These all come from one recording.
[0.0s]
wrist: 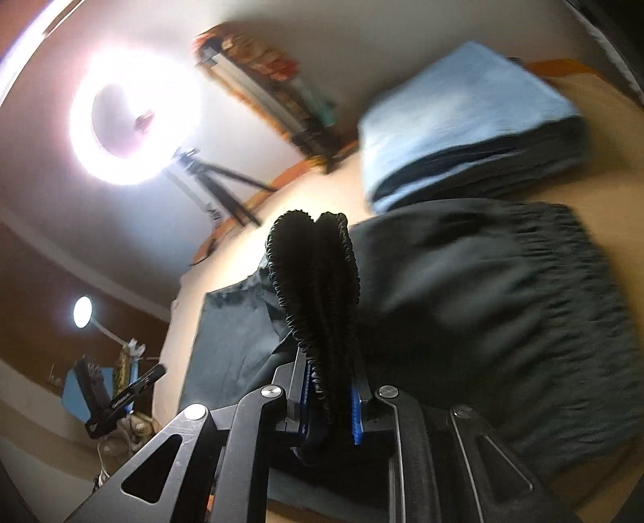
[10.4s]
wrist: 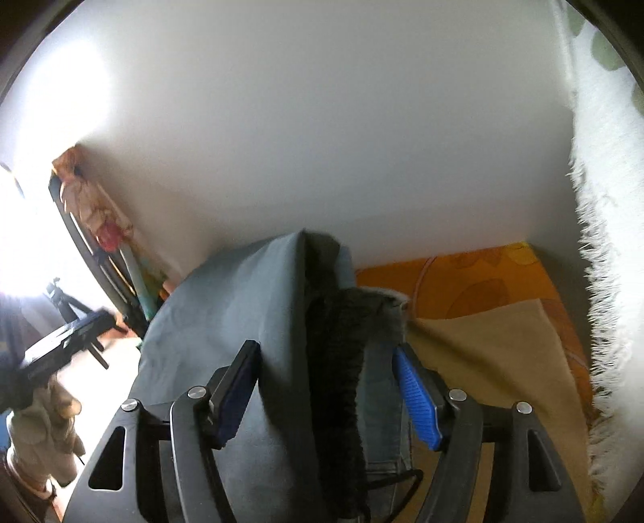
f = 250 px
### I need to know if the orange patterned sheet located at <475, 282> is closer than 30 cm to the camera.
Yes.

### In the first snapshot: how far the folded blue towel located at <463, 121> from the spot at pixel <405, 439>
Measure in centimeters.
~26.2 cm.

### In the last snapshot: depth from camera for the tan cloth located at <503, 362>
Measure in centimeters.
~14.7 cm.

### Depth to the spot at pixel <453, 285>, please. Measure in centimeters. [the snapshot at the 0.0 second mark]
~12.0 cm.

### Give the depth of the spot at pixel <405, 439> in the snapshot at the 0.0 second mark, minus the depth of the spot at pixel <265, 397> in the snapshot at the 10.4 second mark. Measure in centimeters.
-4.7 cm.

